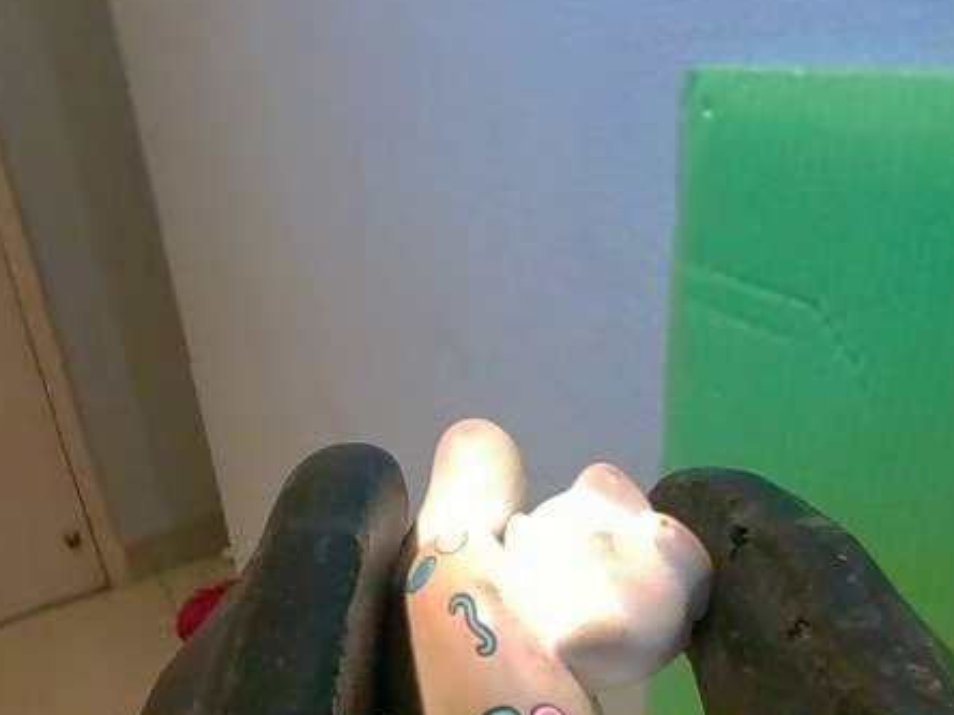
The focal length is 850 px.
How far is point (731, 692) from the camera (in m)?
0.078
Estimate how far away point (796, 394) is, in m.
0.179
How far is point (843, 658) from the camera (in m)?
0.063
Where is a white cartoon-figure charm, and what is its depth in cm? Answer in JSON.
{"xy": [557, 604], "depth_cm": 8.0}
